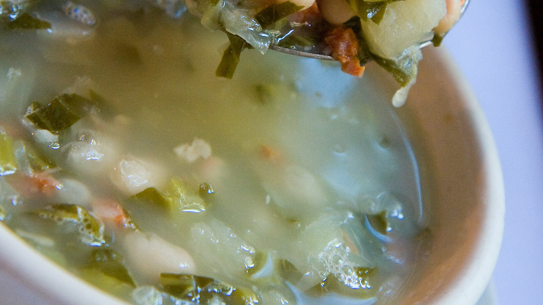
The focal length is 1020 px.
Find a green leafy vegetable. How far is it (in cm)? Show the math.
Location: (206, 290)
Endpoints: (159, 281), (259, 299)
Apparent size = √((259 − 159)² + (299 − 281)²) = 102 px
Real size ≈ 1.8 cm
Distance = focal length × real size / apparent size = 1020 × 1.8 / 102 = 18.0 cm
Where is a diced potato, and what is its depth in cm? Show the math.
Location: (404, 24)
Endpoints: (369, 46), (444, 0)
Apparent size = √((444 − 369)² + (46 − 0)²) = 88 px
Real size ≈ 1.8 cm
Distance = focal length × real size / apparent size = 1020 × 1.8 / 88 = 20.9 cm
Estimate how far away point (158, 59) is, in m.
0.232
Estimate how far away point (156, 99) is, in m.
0.223
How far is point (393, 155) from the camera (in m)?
0.233
